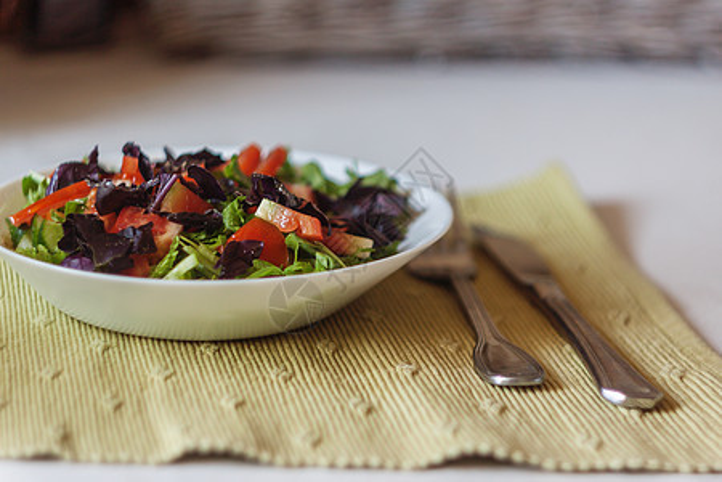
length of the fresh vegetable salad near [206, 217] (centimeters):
19
